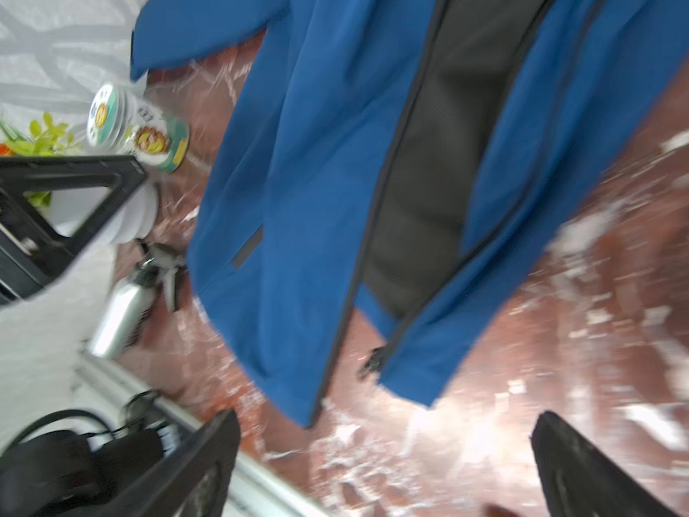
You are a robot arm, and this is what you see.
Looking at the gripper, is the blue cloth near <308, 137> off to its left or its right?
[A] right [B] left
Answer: B
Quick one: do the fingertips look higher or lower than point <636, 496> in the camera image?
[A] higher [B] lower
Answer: A
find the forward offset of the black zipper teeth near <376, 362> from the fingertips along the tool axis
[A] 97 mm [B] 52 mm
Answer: A
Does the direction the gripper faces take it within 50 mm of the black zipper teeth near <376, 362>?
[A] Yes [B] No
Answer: B
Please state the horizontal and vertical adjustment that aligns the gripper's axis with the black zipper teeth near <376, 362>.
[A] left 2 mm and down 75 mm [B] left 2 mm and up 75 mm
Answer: A
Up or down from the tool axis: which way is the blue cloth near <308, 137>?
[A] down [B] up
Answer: B
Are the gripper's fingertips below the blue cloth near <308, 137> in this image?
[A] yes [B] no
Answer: A
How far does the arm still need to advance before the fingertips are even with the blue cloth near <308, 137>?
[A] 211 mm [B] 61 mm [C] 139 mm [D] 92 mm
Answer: A
